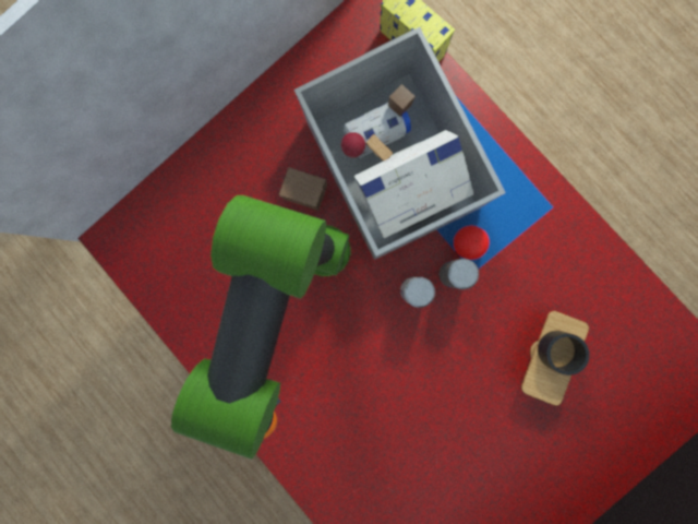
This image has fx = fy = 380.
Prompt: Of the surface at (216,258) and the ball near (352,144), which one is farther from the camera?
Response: ball near (352,144)

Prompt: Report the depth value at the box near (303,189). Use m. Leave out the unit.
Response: 0.939

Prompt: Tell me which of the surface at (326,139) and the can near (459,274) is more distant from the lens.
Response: surface at (326,139)

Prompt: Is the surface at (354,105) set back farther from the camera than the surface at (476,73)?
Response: no

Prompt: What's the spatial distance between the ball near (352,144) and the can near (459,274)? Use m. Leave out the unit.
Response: 0.372

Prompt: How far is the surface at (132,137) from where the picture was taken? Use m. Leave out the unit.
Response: 0.861

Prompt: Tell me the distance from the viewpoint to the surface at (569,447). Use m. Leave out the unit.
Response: 0.937

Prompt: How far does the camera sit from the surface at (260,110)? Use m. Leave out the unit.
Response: 1.005

